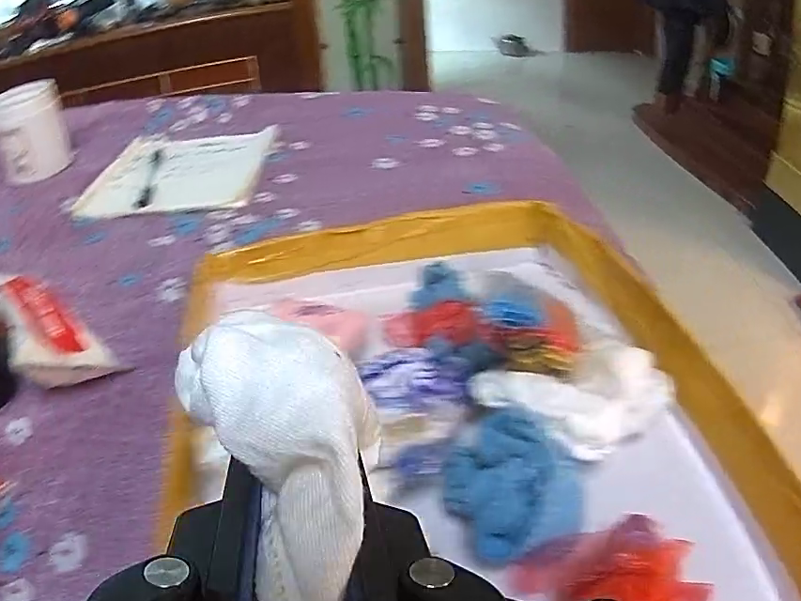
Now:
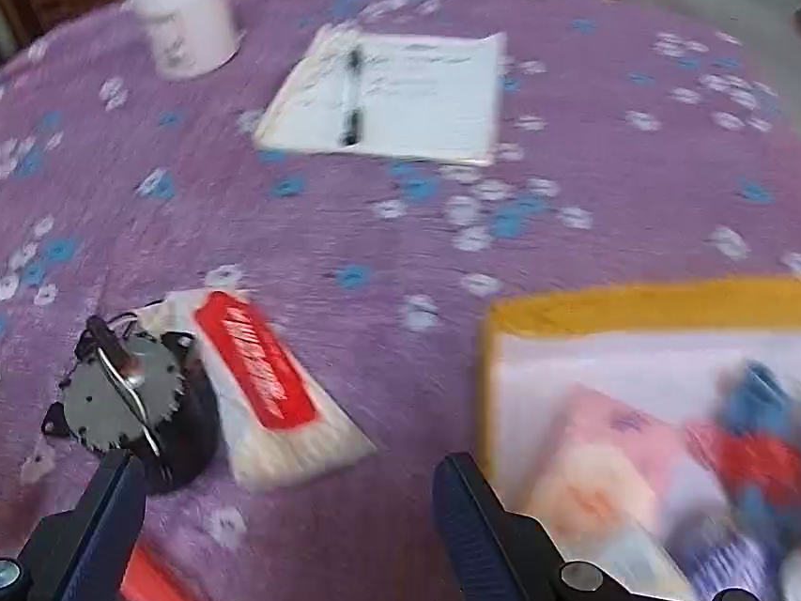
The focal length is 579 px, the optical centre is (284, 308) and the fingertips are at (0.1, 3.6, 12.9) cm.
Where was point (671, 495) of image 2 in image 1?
[366, 355]
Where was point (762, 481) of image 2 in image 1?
[444, 330]
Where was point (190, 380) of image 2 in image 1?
out of view
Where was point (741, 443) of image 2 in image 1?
[426, 313]
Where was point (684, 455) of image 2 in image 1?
[380, 333]
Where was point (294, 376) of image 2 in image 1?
[72, 325]
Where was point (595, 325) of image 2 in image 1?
[295, 263]
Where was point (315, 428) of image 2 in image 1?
[82, 353]
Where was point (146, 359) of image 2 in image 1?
out of view
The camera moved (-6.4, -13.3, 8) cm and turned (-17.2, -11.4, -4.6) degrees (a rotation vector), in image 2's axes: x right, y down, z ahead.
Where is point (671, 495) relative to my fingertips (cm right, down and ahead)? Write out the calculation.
In image 1: (366, 355)
Lens distortion: too large to triangulate
Estimated depth ≈ 20.1 cm
Right of the camera ≈ 16.9 cm
Down from the camera ≈ 8.1 cm
From the fingertips = (right, down, depth) − fingertips = (16.9, 8.1, 20.1) − (0.1, 3.6, 12.9) = (16.8, 4.5, 7.2) cm
Between the fingers? no
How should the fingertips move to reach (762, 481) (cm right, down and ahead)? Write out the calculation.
In image 1: (444, 330)
Lens distortion: too large to triangulate
Estimated depth ≈ 16.9 cm
Right of the camera ≈ 19.7 cm
Down from the camera ≈ 7.1 cm
From the fingertips = (right, down, depth) − fingertips = (19.7, 7.1, 16.9) − (0.1, 3.6, 12.9) = (19.6, 3.5, 4.0) cm
Between the fingers? no
